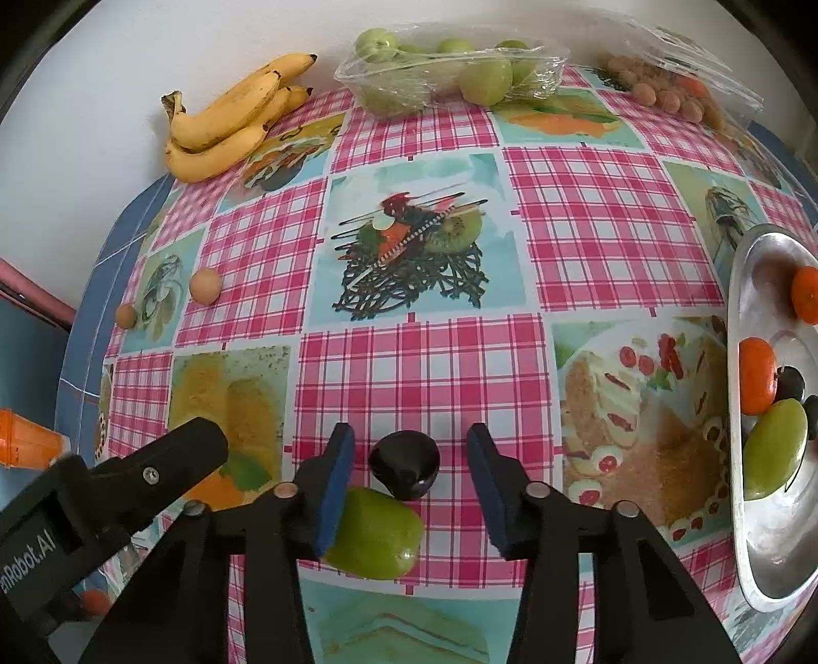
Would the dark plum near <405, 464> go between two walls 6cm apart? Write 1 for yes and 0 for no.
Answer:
1
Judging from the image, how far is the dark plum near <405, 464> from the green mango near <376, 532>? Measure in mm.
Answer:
My estimate is 28mm.
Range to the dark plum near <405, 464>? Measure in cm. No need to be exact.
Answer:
11cm.
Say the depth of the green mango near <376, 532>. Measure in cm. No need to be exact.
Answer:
10cm or so.
